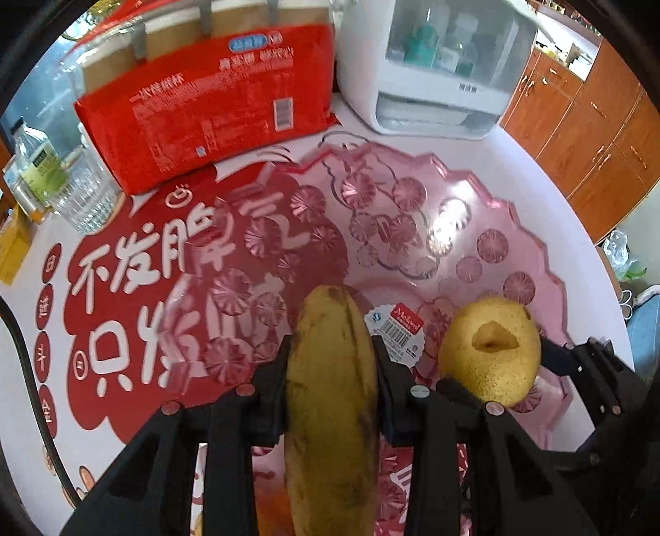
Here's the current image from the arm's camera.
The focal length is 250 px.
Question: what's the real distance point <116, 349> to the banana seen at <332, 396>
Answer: 0.212 m.

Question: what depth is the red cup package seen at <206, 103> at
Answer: 0.183 m.

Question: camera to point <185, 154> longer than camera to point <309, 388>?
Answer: Yep.

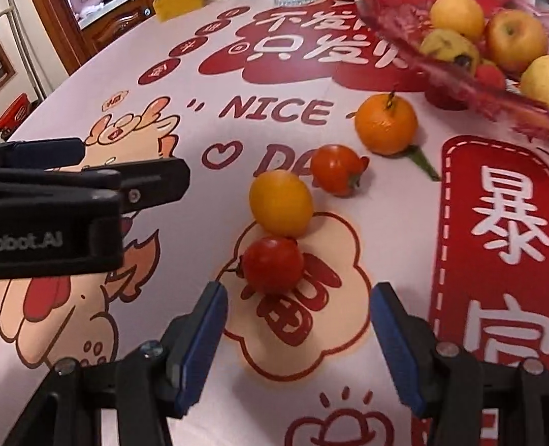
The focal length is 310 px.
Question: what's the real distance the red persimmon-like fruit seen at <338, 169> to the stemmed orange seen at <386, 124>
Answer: 0.041 m.

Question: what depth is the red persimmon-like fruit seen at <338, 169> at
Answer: 0.160 m.

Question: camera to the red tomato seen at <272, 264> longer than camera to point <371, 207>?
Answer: Nope.

